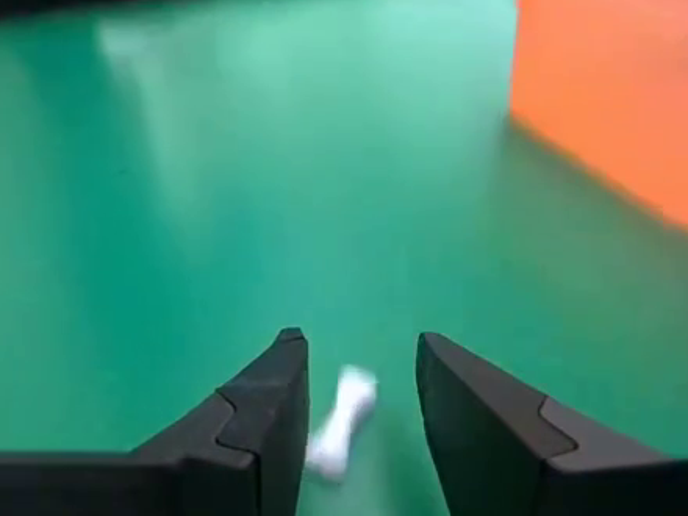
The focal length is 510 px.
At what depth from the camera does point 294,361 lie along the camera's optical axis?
8.8cm

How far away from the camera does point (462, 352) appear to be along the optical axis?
93 mm

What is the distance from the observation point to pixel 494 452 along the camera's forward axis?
0.071 m

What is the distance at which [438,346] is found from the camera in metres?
0.097

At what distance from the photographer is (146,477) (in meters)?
0.033

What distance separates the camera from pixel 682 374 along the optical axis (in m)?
0.162

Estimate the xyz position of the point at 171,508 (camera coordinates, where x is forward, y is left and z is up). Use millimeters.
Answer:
(34, 12, -17)

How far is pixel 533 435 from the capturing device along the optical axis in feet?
0.208

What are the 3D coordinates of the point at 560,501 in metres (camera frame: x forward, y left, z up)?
(0.056, -0.024, -0.027)

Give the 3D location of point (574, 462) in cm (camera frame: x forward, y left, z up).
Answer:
(5.7, -2.5, -2.3)

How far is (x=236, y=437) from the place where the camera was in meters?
0.062

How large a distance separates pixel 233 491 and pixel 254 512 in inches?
0.41

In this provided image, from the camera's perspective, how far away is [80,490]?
3.3 cm
